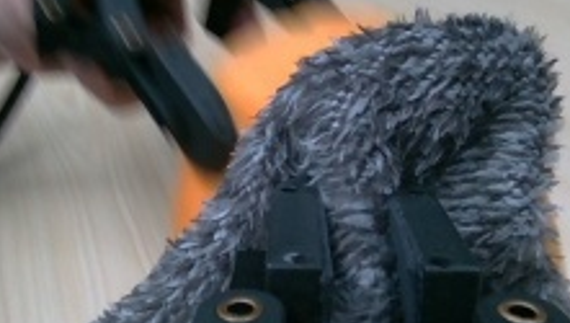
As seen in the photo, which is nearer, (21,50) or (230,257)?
(230,257)

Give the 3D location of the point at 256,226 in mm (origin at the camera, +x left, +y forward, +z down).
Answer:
(4, 88, 10)

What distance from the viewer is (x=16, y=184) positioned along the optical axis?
349 millimetres

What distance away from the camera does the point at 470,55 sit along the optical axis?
9.0 centimetres

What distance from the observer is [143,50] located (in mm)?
155

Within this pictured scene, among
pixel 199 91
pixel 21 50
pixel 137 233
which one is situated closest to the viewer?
pixel 199 91

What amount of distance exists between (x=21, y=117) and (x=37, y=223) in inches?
5.02

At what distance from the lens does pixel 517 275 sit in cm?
8.6

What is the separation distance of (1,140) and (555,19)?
0.40 meters

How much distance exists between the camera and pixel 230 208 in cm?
9.0

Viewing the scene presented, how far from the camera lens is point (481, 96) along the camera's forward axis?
0.09m

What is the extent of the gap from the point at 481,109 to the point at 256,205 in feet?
0.13

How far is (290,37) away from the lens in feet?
0.57

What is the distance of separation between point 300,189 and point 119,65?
0.09 metres

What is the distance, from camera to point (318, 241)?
73 mm

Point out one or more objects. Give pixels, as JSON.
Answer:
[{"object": "orange ball", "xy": [266, 68]}]

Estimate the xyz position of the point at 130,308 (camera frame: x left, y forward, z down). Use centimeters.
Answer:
(2.3, 8.4, 2.2)

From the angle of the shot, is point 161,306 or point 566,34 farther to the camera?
point 566,34
